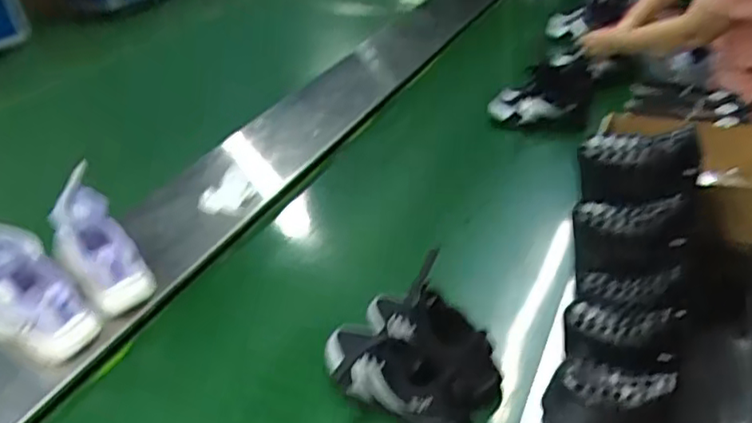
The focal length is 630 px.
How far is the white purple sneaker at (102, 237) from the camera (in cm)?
95.0
